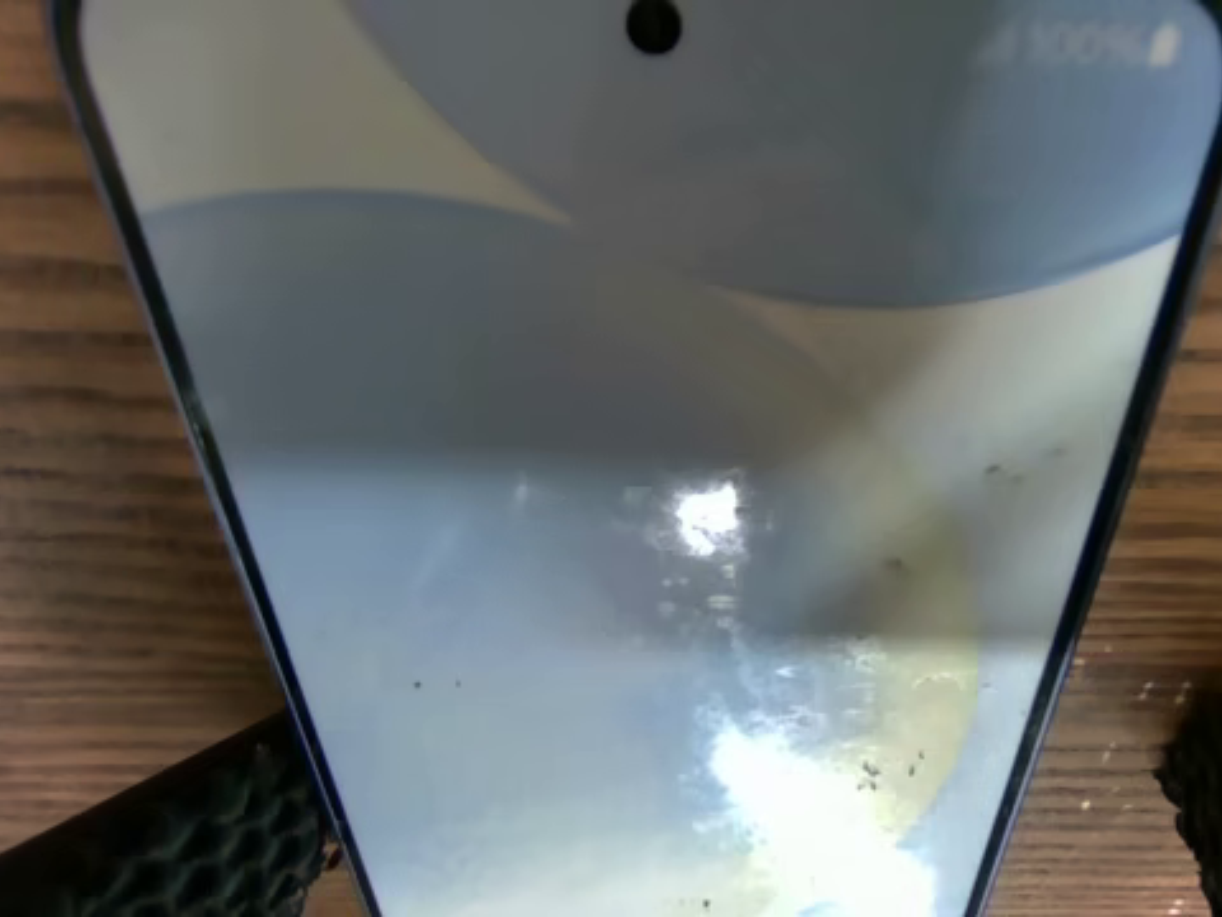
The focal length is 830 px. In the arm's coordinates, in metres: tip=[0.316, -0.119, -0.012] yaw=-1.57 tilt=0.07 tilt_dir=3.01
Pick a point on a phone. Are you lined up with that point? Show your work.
Phone: pixel (668, 294)
Where the gripper would land: (727, 752)
Gap right in the image ≈ -0.005 m
Gap up in the image ≈ 0.056 m
Image right, in the arm's axes = (cos(yaw), sin(yaw)) = (cos(-1.57), sin(-1.57)) = (0.001, -1.000)
Image up, in the arm's axes = (-sin(yaw), cos(yaw)) = (1.000, 0.001)
Move = gap right × image right + gap up × image up = -0.005 × (0.001, -1.000) + 0.056 × (1.000, 0.001) = (0.056, 0.005) m
New position = tip + move = (0.316, -0.119) + (0.056, 0.005) = (0.372, -0.114) m
Length of the move = √(0.056² + 0.005²) = 0.056 m
Lined up (within 0.02 m)? 0.056 ≥ 0.02, so no
